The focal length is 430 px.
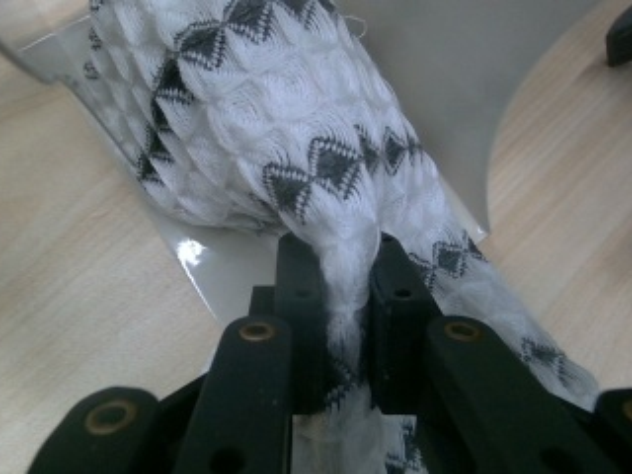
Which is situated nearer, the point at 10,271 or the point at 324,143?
the point at 324,143

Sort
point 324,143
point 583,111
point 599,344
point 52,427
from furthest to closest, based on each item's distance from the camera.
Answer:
1. point 583,111
2. point 599,344
3. point 52,427
4. point 324,143

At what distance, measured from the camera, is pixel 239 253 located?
0.126 m

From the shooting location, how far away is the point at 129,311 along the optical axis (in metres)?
0.121

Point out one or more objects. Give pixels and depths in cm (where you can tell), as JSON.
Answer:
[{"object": "cloth", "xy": [271, 127], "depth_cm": 7.8}, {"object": "grey plate", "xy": [457, 89]}]

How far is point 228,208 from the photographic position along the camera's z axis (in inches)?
3.67

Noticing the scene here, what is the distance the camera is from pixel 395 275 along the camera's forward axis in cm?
8.1

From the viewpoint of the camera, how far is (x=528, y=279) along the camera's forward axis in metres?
0.140

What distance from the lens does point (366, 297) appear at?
0.273 feet

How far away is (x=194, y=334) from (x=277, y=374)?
0.229ft

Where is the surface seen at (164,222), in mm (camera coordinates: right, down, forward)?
(-46, -5, 129)

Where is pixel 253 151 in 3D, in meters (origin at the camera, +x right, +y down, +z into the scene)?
(-0.012, -0.016, 0.078)

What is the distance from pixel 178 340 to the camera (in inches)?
4.78

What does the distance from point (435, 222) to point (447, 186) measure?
0.047m

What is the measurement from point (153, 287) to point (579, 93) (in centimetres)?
16.4

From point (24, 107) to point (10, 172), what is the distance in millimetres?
22

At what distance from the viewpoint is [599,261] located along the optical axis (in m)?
0.145

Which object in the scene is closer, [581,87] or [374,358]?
[374,358]
